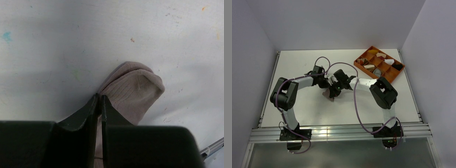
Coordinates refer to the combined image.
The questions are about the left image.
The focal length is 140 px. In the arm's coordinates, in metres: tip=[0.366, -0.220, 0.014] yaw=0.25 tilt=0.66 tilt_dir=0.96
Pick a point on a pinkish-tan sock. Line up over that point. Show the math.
Pinkish-tan sock: at (133, 89)
Spot straight below the gripper: (98, 95)
Offset right in the picture ≈ 0.042 m
Offset up in the picture ≈ -0.001 m
Picture right, in the arm's axes = (cos(yaw), sin(yaw)) = (cos(0.25), sin(0.25)) = (0.969, 0.247)
Picture up, in the arm's axes = (-sin(yaw), cos(yaw)) = (-0.247, 0.969)
Move = offset right × picture right + offset up × picture up = 0.042 × (0.969, 0.247) + (-0.001) × (-0.247, 0.969) = (0.041, 0.009) m
Goal = tip + move = (0.366, -0.220) + (0.041, 0.009) = (0.407, -0.211) m
Distance to move = √(0.041² + 0.009²) = 0.042 m
Lined up before moving (within 0.02 m)? 0.042 ≥ 0.02, so no
